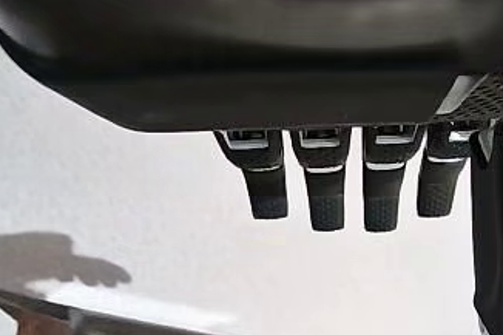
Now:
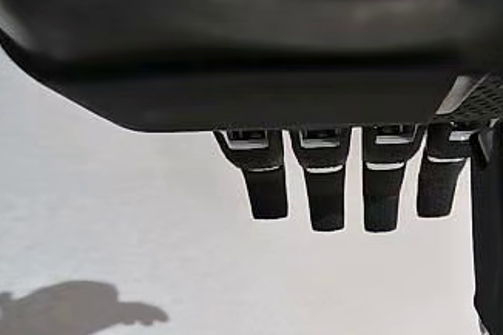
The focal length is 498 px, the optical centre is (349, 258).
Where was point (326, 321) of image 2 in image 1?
[242, 197]
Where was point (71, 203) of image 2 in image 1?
out of view
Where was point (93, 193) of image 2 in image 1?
out of view
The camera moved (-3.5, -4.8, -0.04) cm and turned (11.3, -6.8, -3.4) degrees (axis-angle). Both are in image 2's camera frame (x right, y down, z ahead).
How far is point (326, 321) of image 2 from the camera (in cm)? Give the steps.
Same point in image 1: (242, 197)
Lens distortion: small
Without the rotation = (242, 197) rotated by (-11.3, 6.8, 3.4) degrees = (304, 291)
Disparity in y = 291 - 321 = -30 px
Pixels from centre = 291 - 258 = 33 px
Depth = (focal length · move down - pixels from centre · move ahead) / disparity = (498 · (-4.8) - 33 · (-0.04)) / (-30) = (-2390.4 - (-1.32)) / (-30) = -2389.08 / (-30) = 79.6 cm
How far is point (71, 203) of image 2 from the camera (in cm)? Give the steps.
Same point in image 1: out of view, so can't triangulate
Estimated depth ≈ 60.6 cm
